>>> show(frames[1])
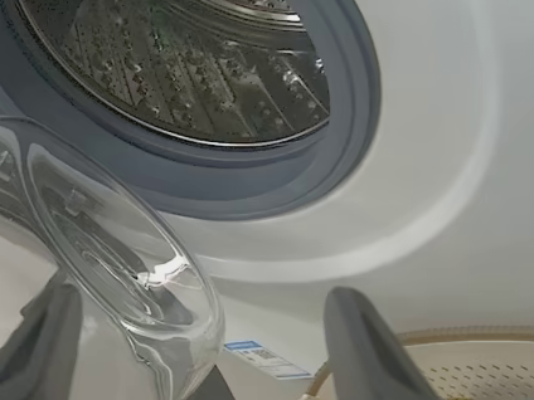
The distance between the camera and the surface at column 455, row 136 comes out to 419 millimeters.
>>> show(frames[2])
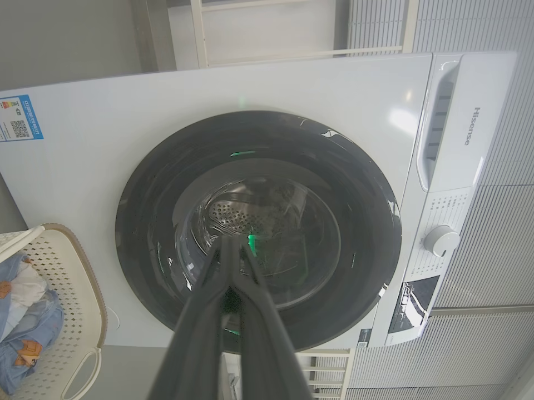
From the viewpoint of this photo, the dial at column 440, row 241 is 511 millimeters away.
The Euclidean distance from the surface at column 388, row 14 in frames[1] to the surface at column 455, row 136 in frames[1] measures 100 millimeters.
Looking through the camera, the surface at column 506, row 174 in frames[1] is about 411 millimeters away.
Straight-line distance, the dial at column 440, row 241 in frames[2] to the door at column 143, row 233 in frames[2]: 516 millimeters.
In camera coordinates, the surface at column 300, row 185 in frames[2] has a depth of 453 millimeters.
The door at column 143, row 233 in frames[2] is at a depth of 431 millimeters.
